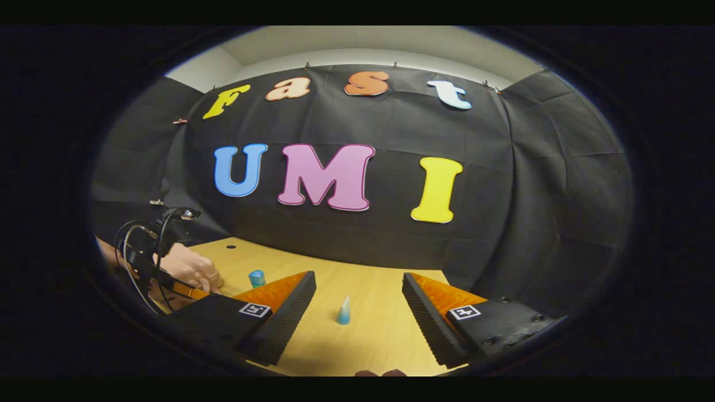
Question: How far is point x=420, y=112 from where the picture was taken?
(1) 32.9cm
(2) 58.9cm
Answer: 2

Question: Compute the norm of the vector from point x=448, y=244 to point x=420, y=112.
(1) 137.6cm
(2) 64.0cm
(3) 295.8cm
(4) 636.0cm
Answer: 2

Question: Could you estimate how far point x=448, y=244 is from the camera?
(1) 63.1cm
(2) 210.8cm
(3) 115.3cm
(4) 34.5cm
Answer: 1

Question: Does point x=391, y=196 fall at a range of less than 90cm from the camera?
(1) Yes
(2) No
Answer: 1

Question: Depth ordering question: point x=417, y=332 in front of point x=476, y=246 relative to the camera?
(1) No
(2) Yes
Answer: 2

